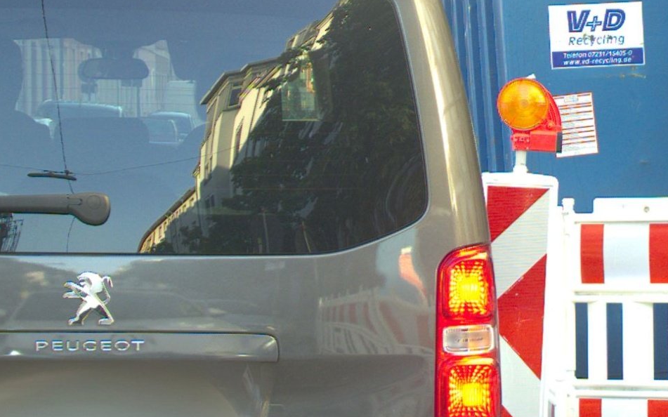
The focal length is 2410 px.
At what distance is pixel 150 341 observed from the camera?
197 inches

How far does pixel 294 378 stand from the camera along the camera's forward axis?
5000 mm

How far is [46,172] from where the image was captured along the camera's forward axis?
16.8ft

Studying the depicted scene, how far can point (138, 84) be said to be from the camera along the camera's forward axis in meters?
5.09

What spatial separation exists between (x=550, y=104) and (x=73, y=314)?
6.48 meters

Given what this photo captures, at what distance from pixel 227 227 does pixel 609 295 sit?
4.76 m

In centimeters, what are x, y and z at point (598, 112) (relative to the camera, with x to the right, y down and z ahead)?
(125, -45, 1128)

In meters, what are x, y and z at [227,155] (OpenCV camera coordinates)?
(-0.23, -0.11, 5.08)

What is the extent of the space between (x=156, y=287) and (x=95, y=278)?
0.13 metres

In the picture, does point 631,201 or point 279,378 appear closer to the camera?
point 279,378

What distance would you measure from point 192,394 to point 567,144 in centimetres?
627

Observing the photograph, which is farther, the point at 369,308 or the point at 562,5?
the point at 562,5

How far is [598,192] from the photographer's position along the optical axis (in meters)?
11.3

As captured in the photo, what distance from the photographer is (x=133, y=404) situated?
505 cm

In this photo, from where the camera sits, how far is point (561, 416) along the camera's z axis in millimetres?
9412

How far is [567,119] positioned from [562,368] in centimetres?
213

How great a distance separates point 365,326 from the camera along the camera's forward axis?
199 inches

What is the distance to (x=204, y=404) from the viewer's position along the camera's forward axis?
5.04 metres

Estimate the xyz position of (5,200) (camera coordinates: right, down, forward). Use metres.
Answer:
(-0.69, -0.02, 5.08)

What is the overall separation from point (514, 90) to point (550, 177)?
92 centimetres

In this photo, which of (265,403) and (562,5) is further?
(562,5)
